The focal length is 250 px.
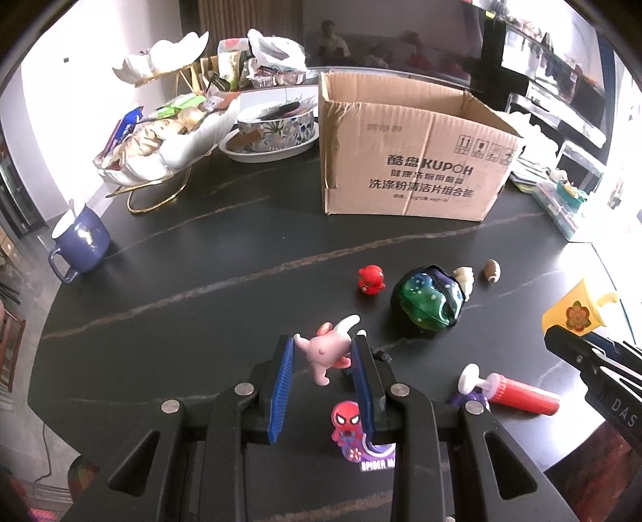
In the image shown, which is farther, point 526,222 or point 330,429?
point 526,222

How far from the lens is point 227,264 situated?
0.873 feet

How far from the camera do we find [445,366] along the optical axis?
0.638 feet

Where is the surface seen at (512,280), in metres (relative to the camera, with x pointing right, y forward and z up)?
(0.240, 0.245, -0.002)

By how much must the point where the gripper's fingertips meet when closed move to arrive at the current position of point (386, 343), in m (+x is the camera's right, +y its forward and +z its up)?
(0.057, 0.081, -0.022)

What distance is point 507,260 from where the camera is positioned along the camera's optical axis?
26.4 cm

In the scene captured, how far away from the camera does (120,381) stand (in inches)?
7.08

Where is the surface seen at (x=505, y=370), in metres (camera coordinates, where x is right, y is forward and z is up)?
(0.182, 0.185, -0.091)

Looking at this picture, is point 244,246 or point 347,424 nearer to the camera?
point 347,424

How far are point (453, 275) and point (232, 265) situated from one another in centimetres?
24.8

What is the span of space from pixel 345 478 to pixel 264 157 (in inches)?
17.96

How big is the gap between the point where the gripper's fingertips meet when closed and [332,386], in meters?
0.081

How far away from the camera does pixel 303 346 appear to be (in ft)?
0.402

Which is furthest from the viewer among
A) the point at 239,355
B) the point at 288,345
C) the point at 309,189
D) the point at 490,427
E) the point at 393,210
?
the point at 309,189

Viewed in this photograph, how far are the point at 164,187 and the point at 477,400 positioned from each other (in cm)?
55.1

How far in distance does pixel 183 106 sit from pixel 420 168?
371 mm

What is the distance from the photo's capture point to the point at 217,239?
0.289m

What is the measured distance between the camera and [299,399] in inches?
7.25

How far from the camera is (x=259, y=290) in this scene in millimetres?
246

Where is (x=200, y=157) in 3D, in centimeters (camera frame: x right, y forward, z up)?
(-19.3, 32.4, 19.3)

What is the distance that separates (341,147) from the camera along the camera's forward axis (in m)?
0.222

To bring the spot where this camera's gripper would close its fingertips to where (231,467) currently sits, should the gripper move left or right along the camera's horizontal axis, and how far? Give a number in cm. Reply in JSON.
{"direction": "left", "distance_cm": 2.2}

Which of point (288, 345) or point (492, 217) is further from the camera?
point (492, 217)

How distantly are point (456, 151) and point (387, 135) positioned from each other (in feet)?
0.255

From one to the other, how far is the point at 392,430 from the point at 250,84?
158.2 cm

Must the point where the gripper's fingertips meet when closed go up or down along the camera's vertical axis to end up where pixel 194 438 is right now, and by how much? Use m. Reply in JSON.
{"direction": "down", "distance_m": 0.020}

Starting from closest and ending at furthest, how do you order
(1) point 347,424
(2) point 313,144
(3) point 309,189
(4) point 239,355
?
(1) point 347,424 → (4) point 239,355 → (3) point 309,189 → (2) point 313,144
